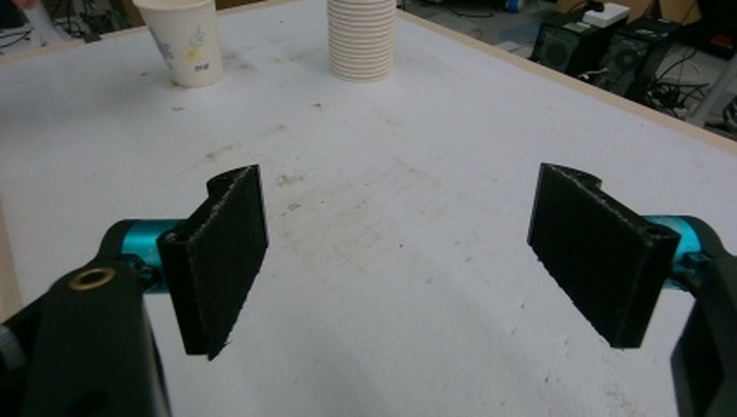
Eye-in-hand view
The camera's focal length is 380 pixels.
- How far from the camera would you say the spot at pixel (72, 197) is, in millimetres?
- 276 mm.
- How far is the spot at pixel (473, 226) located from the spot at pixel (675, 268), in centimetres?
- 19.0 cm.
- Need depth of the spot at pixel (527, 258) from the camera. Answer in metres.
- 0.246 m.
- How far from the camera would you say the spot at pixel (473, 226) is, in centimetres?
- 26.5 cm.
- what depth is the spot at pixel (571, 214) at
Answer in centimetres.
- 9.0 cm.
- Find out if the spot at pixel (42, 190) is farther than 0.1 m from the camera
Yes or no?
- Yes.
